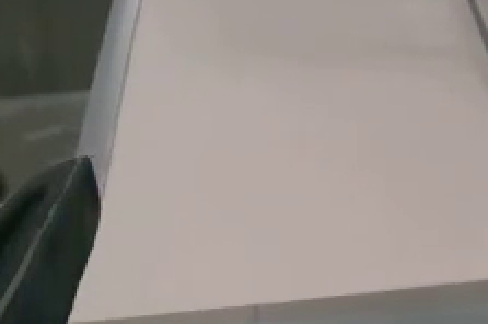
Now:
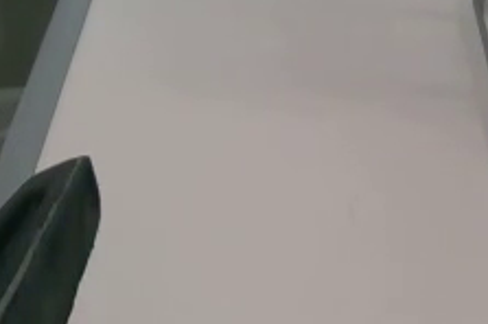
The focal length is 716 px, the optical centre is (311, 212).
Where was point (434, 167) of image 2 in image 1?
[442, 104]
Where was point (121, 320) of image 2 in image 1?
[205, 225]
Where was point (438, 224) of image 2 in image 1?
[450, 143]
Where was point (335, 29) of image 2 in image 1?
[351, 9]
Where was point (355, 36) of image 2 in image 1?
[368, 13]
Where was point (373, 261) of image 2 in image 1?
[401, 172]
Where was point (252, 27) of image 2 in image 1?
[281, 11]
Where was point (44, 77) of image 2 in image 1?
[112, 57]
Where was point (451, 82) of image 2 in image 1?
[450, 43]
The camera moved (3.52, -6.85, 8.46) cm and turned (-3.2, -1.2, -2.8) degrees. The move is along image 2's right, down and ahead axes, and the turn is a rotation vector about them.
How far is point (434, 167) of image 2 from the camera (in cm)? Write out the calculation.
In image 1: (442, 104)
Lens distortion: small
Without the rotation = (442, 104) rotated by (3.2, 1.2, 2.8) degrees = (465, 69)
Parallax in y = 69 − 167 = -98 px
Pixels from centre = 69 − 212 = -143 px
Depth = (focal length × move down − pixels from centre × move ahead) / parallax = (716 × (-6.85) − (-143) × 8.46) / (-98) = (-4904.6 − (-1209.78)) / (-98) = -3694.82 / (-98) = 37.7 cm
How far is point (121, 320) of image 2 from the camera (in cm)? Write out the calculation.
In image 1: (205, 225)
Lens distortion: small
Without the rotation = (205, 225) rotated by (3.2, 1.2, 2.8) degrees = (221, 180)
Parallax in y = 180 − 320 = -140 px
Pixels from centre = 180 − 212 = -32 px
Depth = (focal length × move down − pixels from centre × move ahead) / parallax = (716 × (-6.85) − (-32) × 8.46) / (-140) = (-4904.6 − (-270.72)) / (-140) = -4633.88 / (-140) = 33.1 cm
